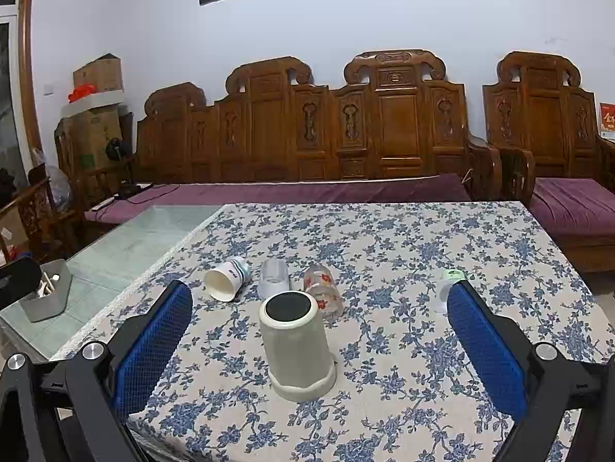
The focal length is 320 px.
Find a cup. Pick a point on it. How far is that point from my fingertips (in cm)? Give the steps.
Where the fingertips would meet: at (322, 283), depth ≈ 12.9 cm
Cup: at (225, 280), depth ≈ 56.2 cm
Ahead = object depth - fingertip depth = 56.2 - 12.9 = 43.3 cm
Right of the fingertips ≈ -17.8 cm
Down from the fingertips ≈ 12.1 cm
Total distance = √(ahead² + right² + down²) = √(43.3² + (-17.8)² + 12.1²) = 48.4 cm
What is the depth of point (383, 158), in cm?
157.3
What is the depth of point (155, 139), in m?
1.966
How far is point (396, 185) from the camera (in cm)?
143.8
